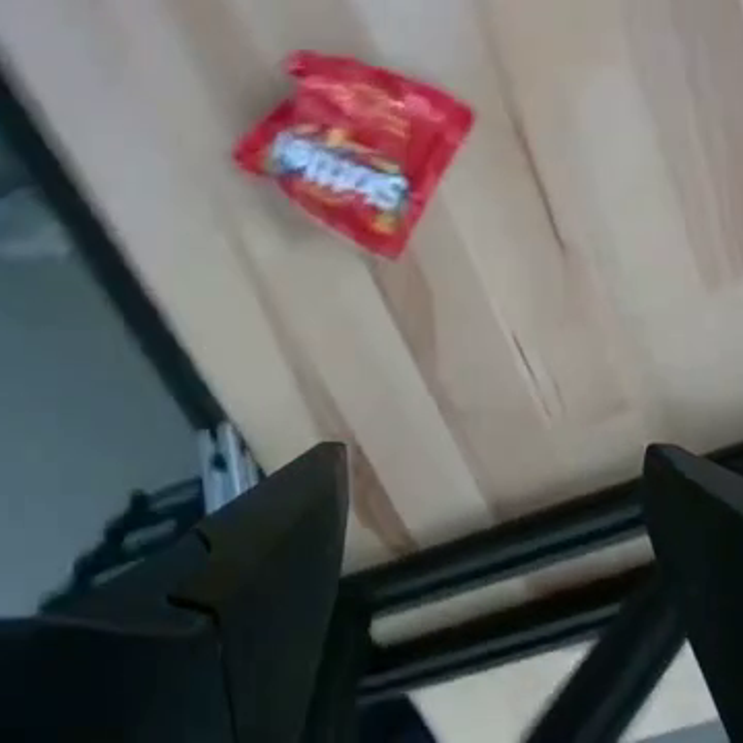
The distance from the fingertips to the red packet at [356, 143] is 197 millimetres.
